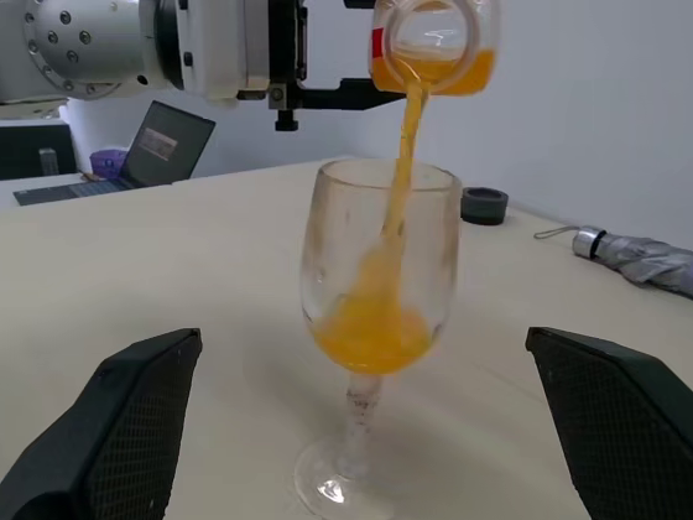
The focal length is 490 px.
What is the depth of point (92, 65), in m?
0.258
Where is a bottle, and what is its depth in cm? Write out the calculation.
Pixel: (438, 42)
Opposite edges: (371, 47), (496, 47)
Size in pixels = 496 − 371 = 125 px
Real size ≈ 5.6 cm
Distance = focal length × real size ÷ size in pixels = 490 × 5.6 ÷ 125 = 22.0 cm
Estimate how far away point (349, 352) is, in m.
0.222
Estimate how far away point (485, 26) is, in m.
0.209
